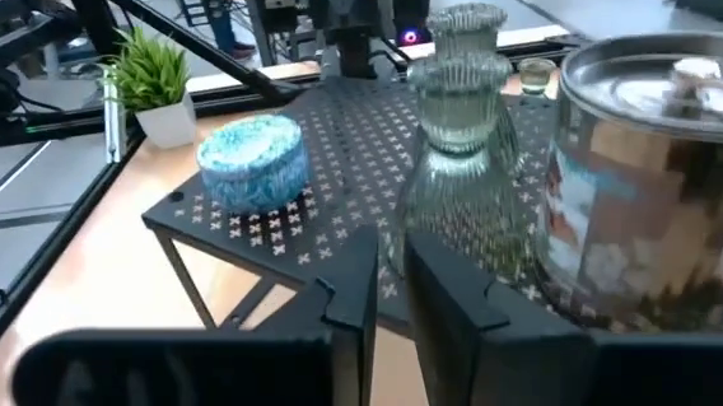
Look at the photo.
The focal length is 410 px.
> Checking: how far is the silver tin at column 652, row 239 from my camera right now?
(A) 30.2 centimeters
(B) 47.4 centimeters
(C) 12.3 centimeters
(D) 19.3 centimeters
(C)
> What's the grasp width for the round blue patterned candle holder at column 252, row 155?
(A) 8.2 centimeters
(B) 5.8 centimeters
(B)
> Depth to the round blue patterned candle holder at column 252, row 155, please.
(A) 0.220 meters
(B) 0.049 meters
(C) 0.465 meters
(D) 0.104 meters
(A)
